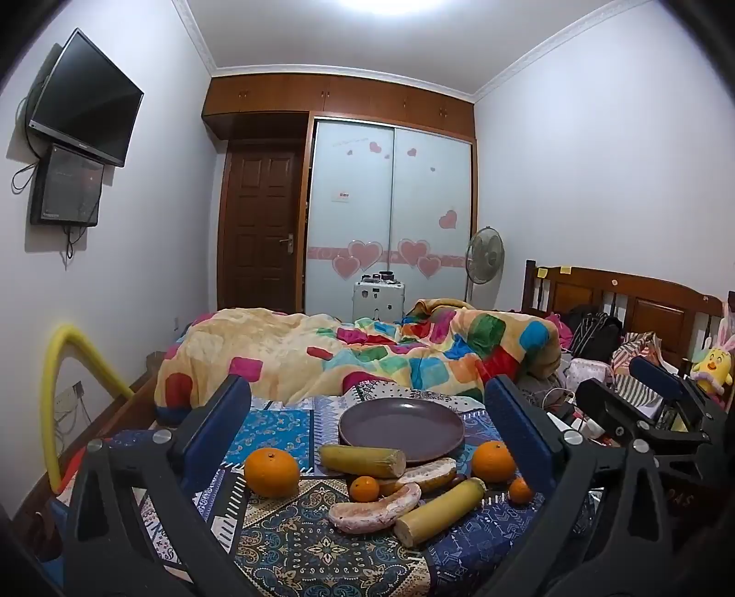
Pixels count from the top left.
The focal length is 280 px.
Prompt: Check which of the spot at (141, 173) and the spot at (215, 297) is farther from the camera.
Response: Looks like the spot at (215, 297).

Prompt: What's the depth to the spot at (348, 205)?
Response: Roughly 2.21 metres.

Prompt: What is the depth value of the spot at (350, 265)?
Response: 2.27 metres, roughly.

Prompt: If I'm looking through this camera, how far away is the spot at (334, 220)?
Response: 2.20 metres.

Prompt: From the camera, how far is the spot at (301, 303)?
Response: 2.22 metres or so.

Prompt: What's the length of the vector from the spot at (301, 303) to the spot at (350, 265)?
Response: roughly 0.51 metres

Prompt: What depth does the camera see the spot at (236, 168) at?
Response: 2.48 metres, roughly.

